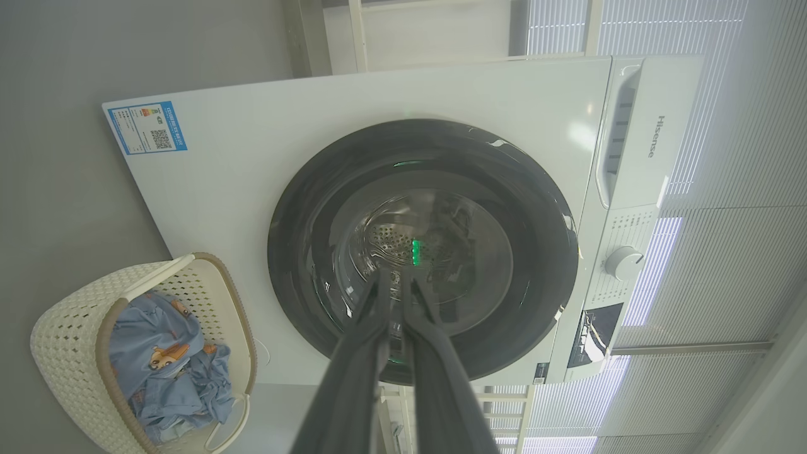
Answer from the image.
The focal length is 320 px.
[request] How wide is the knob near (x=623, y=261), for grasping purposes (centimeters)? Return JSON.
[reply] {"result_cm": 4.9}
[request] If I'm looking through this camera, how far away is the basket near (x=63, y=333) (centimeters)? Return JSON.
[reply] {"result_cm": 31.9}
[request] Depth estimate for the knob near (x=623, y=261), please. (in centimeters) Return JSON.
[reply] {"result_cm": 45.4}
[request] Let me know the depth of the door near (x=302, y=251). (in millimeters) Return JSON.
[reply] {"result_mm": 466}
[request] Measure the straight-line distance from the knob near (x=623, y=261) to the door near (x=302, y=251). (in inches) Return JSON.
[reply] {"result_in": 18.6}
